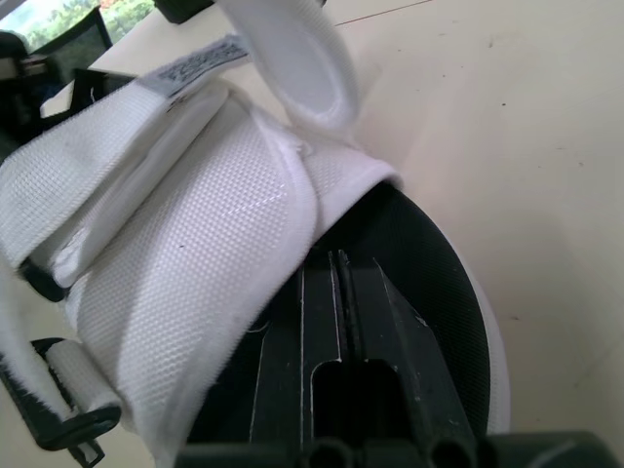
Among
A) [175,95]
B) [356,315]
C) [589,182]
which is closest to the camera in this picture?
[356,315]

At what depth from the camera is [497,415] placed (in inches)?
3.13

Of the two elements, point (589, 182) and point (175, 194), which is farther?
point (589, 182)

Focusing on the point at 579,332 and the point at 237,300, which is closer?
the point at 237,300

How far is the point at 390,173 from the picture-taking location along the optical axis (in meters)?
0.107

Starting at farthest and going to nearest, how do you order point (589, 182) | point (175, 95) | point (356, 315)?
1. point (589, 182)
2. point (175, 95)
3. point (356, 315)

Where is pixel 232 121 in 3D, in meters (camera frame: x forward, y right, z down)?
(0.102, -0.022, -0.031)

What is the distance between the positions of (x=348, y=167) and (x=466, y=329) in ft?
0.162

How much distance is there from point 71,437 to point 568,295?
14.0cm

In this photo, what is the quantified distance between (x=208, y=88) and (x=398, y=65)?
0.581 feet

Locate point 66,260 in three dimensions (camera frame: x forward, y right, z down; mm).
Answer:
(86, -56, 6)

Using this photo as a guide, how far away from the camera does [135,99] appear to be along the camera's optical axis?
0.303 feet

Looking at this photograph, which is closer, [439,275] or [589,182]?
[439,275]

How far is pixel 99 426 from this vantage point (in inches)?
2.98

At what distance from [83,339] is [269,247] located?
0.158 ft

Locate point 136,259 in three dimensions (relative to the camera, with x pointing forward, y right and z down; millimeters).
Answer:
(86, -40, 5)

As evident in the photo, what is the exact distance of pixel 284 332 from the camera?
6.5cm

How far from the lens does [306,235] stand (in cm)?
8.3

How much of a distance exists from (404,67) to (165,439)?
235 millimetres

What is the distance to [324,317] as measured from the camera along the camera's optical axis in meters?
0.066

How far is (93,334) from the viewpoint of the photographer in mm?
84

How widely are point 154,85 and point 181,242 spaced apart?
0.042m

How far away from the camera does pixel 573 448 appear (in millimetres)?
45
